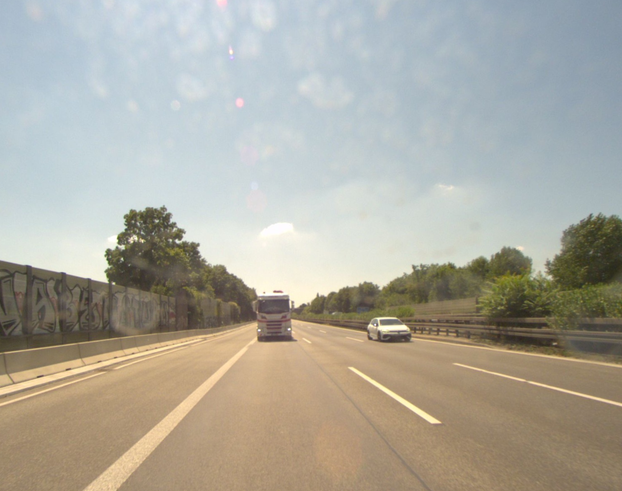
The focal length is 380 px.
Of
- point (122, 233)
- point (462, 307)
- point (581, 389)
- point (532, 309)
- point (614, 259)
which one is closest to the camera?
point (581, 389)

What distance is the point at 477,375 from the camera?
34.3 ft

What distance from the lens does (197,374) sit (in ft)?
35.8

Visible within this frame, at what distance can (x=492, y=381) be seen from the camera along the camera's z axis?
9.40 m

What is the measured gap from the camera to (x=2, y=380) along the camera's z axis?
8.07 metres

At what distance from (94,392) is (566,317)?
14.8 metres

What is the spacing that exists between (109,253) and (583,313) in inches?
1431

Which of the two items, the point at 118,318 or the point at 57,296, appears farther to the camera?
the point at 118,318

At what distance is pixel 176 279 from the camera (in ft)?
138

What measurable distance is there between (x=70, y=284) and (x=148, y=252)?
74.4ft

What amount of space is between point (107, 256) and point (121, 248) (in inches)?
100.0

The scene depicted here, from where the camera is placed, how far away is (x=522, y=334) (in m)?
15.4

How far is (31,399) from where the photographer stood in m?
7.57

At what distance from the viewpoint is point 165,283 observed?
41.2 m

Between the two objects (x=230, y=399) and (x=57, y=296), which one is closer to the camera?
(x=230, y=399)

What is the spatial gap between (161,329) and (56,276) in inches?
490

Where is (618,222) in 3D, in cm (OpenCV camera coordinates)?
(3722, -221, 5179)

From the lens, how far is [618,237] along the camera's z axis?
4876 cm

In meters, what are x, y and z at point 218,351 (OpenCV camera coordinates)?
(-4.88, 5.43, 18.57)

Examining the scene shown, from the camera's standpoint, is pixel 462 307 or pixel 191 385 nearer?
pixel 191 385

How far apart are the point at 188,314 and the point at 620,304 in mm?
28843

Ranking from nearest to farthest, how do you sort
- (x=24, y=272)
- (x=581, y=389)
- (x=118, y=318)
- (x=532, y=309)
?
(x=581, y=389)
(x=24, y=272)
(x=532, y=309)
(x=118, y=318)

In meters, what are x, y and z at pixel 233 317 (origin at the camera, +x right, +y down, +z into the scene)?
(-15.15, 13.80, 70.53)
